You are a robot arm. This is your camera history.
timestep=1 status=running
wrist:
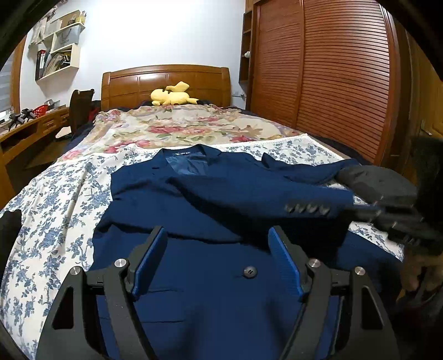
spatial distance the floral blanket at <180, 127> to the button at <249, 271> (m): 0.910
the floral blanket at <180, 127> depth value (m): 0.943
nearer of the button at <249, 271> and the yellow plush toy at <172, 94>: button
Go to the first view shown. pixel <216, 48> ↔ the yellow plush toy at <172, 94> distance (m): 0.799
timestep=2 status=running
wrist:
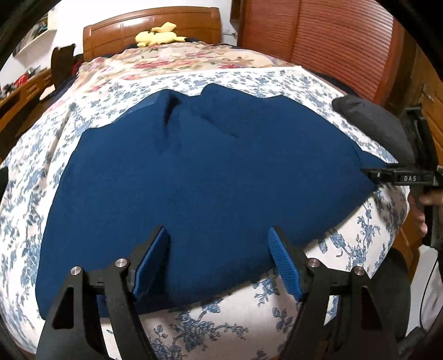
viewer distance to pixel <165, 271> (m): 0.107
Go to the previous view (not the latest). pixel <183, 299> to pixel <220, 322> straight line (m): 0.050
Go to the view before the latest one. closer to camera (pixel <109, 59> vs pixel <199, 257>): pixel <199, 257>
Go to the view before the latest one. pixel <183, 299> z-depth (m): 0.163
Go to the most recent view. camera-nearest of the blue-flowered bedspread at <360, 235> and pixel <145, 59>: blue-flowered bedspread at <360, 235>
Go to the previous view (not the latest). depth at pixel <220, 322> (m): 0.139
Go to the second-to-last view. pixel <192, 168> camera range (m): 0.477
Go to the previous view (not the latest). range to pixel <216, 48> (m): 1.437
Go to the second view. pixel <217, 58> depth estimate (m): 0.749
